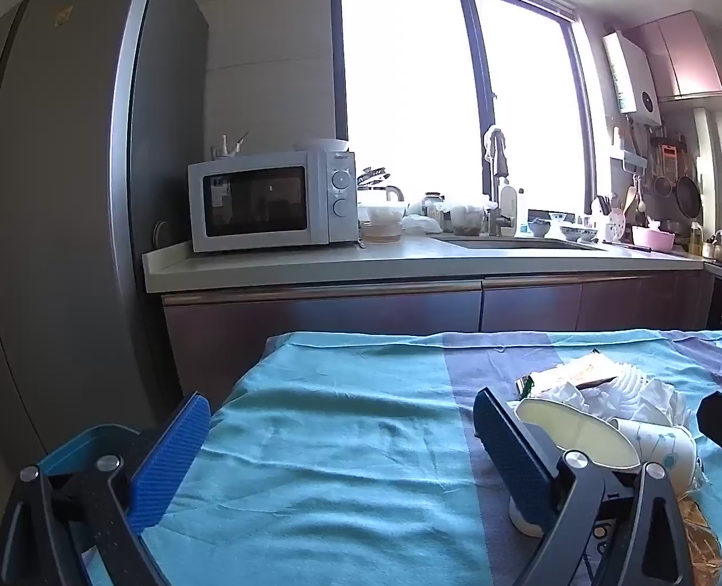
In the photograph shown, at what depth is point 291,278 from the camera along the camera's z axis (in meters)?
0.648

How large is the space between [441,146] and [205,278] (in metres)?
1.116

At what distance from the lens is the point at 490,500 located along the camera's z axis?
186mm

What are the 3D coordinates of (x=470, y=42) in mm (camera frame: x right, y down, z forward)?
(546, -1193, 1167)

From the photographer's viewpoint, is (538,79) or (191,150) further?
(538,79)

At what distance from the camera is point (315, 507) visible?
0.186 m

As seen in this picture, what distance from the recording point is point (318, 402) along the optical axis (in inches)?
12.26

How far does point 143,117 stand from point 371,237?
0.718 m

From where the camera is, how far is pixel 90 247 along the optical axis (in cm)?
47.6

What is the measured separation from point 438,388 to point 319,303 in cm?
37.7

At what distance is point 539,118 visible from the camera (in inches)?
52.27

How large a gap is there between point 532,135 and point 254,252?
1433 mm

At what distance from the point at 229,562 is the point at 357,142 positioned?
1.349m

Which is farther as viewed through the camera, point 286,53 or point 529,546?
point 286,53

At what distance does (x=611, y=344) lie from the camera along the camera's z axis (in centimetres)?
39.8

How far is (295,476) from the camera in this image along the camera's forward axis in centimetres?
21.5

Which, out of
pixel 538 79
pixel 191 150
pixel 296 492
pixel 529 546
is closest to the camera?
pixel 529 546

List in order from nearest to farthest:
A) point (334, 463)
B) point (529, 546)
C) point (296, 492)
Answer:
point (529, 546) → point (296, 492) → point (334, 463)

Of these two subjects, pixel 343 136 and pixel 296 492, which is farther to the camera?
pixel 343 136

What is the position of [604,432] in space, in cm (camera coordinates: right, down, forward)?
(14.4, 7.9, 14.0)

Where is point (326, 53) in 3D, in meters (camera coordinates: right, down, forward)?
(-0.117, -0.925, 1.016)

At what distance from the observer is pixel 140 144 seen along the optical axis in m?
0.561

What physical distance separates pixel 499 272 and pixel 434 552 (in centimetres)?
65.8
